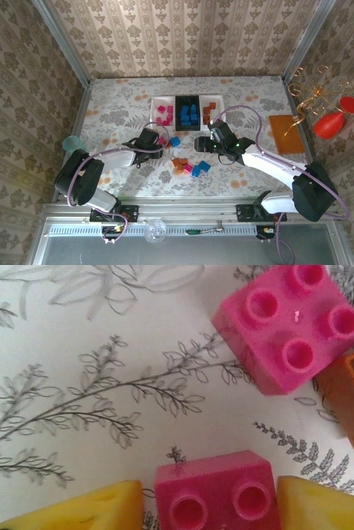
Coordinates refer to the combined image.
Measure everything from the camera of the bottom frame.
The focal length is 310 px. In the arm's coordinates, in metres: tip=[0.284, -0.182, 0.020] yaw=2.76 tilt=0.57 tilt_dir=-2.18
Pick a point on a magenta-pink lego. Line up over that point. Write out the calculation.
Magenta-pink lego: pixel (221, 515)
Going straight down, the gripper lands at: (209, 493)
Error right in the picture ≈ 0.001 m
Error up in the picture ≈ -0.002 m
Picture right, in the arm's axes = (cos(yaw), sin(yaw)) = (cos(2.76), sin(2.76)) = (-0.928, 0.372)
Picture up, in the arm's axes = (-sin(yaw), cos(yaw)) = (-0.372, -0.928)
Move = error right · picture right + error up · picture up = 0.001 · (-0.928, 0.372) + (-0.002) · (-0.372, -0.928) = (0.000, 0.002) m
Goal = tip + move = (0.284, -0.182) + (0.000, 0.002) = (0.284, -0.180) m
Length of the move = √(0.000² + 0.002²) = 0.002 m
Lined up before the move (within 0.02 m)? 0.002 < 0.02, so yes
